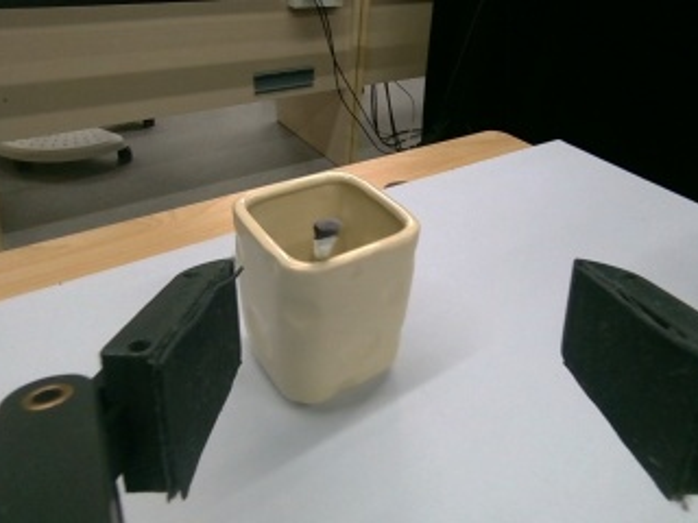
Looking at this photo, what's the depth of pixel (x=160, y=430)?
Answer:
I'd say 0.07 m.
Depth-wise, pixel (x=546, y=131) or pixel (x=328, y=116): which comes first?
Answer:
Pixel (x=546, y=131), it seems.
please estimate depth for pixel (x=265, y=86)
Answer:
I'd estimate 1.47 m.
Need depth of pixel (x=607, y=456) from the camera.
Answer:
Approximately 0.26 m.
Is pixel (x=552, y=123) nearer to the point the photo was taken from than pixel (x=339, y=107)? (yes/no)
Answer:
yes
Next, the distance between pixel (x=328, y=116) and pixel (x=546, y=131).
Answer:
roughly 0.80 m
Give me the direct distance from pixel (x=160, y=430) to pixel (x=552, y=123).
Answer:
The distance is about 1.51 m.
